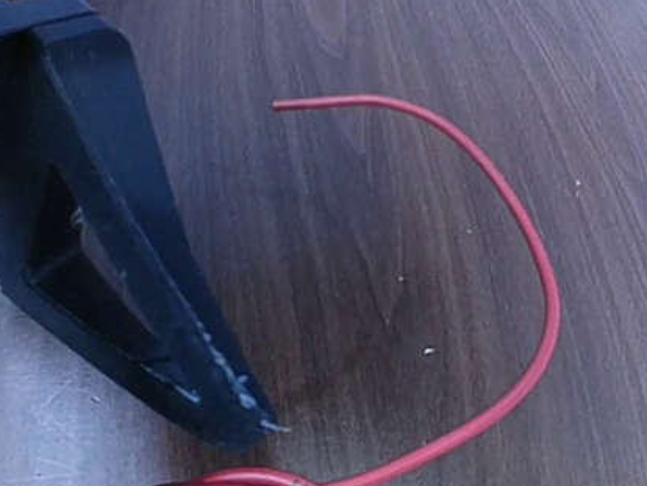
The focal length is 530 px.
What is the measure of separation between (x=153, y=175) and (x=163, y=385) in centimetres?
3.9

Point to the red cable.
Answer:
(550, 332)

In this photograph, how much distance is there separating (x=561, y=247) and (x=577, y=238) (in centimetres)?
1.5

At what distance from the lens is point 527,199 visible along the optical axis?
29.4 centimetres

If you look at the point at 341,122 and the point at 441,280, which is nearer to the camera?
the point at 441,280

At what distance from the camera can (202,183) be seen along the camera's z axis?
0.271 metres

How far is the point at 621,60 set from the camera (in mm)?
372

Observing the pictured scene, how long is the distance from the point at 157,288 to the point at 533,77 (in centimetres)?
33.6

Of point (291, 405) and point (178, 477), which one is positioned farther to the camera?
point (291, 405)

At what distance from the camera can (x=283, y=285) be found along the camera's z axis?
0.831 ft

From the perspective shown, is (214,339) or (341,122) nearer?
(214,339)

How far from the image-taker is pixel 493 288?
26.6cm

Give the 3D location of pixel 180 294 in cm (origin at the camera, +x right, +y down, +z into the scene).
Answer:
(-2.3, 0.8, 8.1)

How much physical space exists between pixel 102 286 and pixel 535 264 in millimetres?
234

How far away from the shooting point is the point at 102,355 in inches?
3.96

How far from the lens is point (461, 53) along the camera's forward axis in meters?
0.339

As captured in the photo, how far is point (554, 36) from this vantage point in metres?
0.367

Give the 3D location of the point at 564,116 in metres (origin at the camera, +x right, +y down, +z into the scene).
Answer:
(0.163, -0.089, 0.330)
